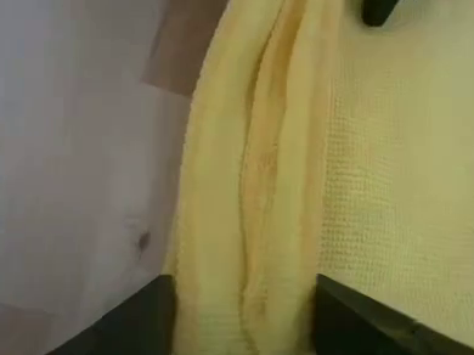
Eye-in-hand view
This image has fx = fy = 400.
The side offset from the fingertips to the yellow towel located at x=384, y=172 works out to 4.9 centimeters right.
Along the camera's viewing axis, the yellow towel is 12.7 centimeters out.
